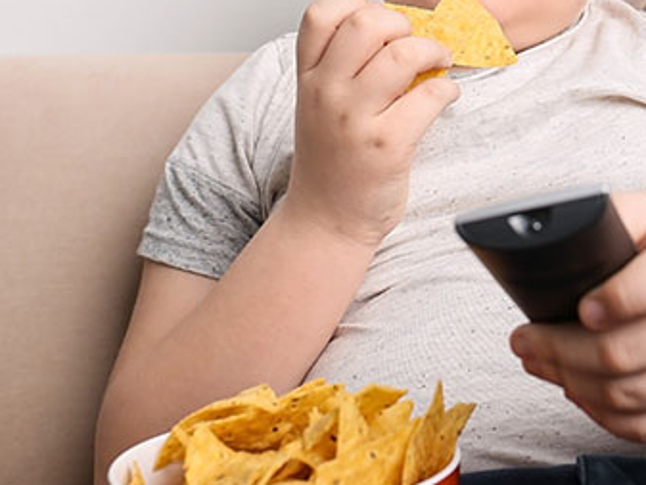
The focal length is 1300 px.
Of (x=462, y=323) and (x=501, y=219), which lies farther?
(x=462, y=323)

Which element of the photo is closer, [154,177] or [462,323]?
[462,323]

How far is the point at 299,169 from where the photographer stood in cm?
84

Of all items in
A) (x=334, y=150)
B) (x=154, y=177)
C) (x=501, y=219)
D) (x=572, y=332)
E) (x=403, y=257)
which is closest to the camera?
(x=501, y=219)

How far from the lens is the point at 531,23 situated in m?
1.01

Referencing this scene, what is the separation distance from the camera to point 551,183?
0.93 metres

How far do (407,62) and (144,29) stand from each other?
0.81 meters

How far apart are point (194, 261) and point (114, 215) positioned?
0.20 meters

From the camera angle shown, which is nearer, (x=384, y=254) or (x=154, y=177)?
(x=384, y=254)

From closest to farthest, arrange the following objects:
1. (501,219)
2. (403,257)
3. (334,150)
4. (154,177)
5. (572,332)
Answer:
(501,219), (572,332), (334,150), (403,257), (154,177)

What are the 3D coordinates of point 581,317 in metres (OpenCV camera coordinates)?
(0.10, 0.03, 0.52)

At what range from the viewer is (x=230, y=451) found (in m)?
0.66

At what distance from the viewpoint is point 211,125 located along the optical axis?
1.06 m

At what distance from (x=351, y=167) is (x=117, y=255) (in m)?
0.43

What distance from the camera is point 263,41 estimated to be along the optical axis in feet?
4.92

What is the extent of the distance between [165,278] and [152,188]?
0.60 feet

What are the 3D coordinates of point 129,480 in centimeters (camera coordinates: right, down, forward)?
(-10, 12, 68)

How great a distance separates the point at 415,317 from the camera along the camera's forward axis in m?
0.90

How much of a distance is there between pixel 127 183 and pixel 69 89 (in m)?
0.12

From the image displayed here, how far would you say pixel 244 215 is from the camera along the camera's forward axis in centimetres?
103

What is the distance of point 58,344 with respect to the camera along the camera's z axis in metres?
1.17

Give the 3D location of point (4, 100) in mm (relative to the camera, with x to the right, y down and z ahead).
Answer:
(-291, -132, 1228)

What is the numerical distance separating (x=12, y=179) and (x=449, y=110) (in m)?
0.43
